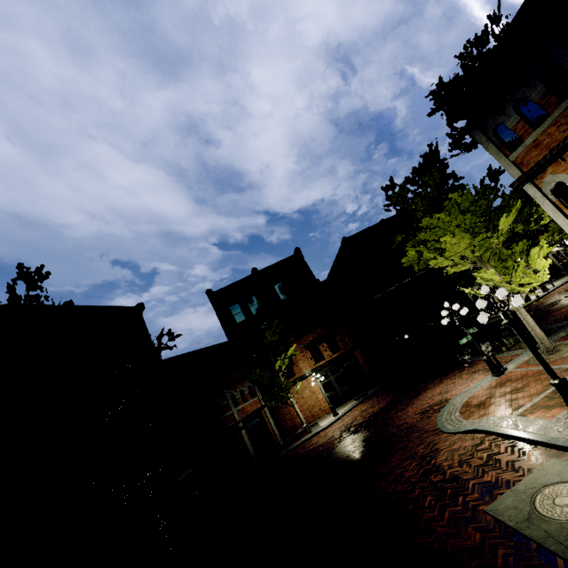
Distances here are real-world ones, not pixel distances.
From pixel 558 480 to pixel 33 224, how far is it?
10696cm

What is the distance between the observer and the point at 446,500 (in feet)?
22.4

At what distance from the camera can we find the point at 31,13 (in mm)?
74750

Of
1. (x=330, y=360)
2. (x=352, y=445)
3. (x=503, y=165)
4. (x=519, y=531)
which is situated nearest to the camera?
(x=519, y=531)

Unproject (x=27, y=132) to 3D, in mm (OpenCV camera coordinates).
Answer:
(-70378, -41593, 78062)

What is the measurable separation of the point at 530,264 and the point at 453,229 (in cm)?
358

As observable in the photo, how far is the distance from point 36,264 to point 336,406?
9176cm

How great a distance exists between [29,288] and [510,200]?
16.8 m

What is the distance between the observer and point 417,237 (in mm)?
13430

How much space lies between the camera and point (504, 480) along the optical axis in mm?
6434

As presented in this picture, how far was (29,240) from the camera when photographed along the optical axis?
255 feet

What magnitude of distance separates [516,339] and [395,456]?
11773 mm

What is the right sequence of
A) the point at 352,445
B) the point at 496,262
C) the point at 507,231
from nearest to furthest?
the point at 507,231
the point at 496,262
the point at 352,445

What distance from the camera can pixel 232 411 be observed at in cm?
2241

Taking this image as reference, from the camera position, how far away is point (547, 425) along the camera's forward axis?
7.24 meters

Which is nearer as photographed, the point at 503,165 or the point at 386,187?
the point at 503,165

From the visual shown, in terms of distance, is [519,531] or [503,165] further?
[503,165]

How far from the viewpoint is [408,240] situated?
15.2 m

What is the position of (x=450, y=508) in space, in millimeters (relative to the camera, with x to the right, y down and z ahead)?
(3799, 5137, 6484)

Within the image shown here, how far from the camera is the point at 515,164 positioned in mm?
10102

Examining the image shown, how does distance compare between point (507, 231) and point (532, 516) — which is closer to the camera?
point (532, 516)

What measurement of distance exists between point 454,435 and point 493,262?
26.8 ft

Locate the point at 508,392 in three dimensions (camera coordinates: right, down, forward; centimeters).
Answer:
(809, 393, 1026)
